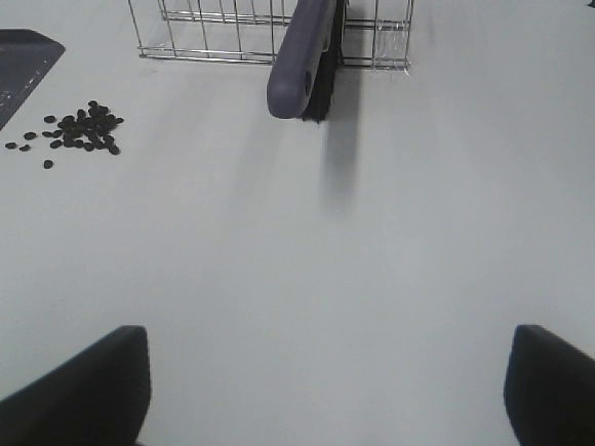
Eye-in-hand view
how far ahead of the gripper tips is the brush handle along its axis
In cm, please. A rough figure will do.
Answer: approx. 25 cm
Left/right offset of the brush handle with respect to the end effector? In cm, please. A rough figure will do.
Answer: 2 cm to the left
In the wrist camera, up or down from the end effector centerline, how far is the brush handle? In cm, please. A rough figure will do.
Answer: 5 cm up
